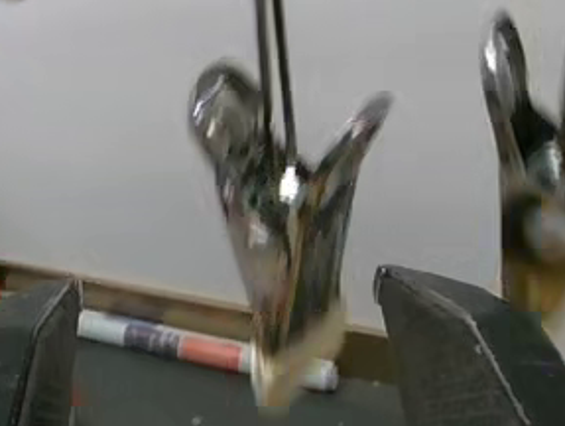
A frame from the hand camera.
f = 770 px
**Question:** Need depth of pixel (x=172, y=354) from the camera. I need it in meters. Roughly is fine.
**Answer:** 1.23 m

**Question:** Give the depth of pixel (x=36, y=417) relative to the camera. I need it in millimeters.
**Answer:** 72 mm

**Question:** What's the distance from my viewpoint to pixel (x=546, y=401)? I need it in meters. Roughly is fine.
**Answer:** 0.07 m

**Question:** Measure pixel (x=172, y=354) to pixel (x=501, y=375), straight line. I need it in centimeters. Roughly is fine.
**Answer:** 119 cm

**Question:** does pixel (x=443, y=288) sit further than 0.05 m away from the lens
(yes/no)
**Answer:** yes

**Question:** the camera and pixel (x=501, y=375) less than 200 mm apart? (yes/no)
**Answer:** yes

